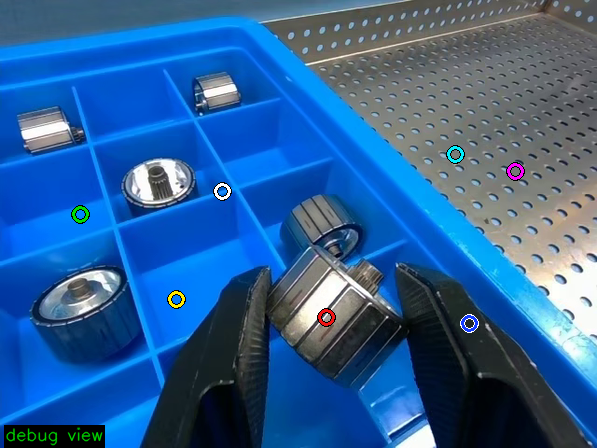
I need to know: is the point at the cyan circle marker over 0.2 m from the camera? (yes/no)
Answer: Yes.
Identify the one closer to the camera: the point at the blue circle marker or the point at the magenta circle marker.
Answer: Of the point at the blue circle marker and the point at the magenta circle marker, nearest the camera position is the point at the blue circle marker.
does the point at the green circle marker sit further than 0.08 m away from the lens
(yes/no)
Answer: Yes.
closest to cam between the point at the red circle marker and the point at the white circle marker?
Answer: The point at the red circle marker and the point at the white circle marker differ in depth, and the closer of them is the point at the red circle marker.
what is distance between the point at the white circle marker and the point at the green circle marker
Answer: Straight-line distance, the point at the white circle marker to the point at the green circle marker: 0.082 m.
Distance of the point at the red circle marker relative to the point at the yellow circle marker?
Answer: In the real scene, the point at the yellow circle marker and the point at the red circle marker are separated by 0.100 m, point to point.
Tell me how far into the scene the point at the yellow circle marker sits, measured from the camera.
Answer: The point at the yellow circle marker sits 0.168 m from the camera.
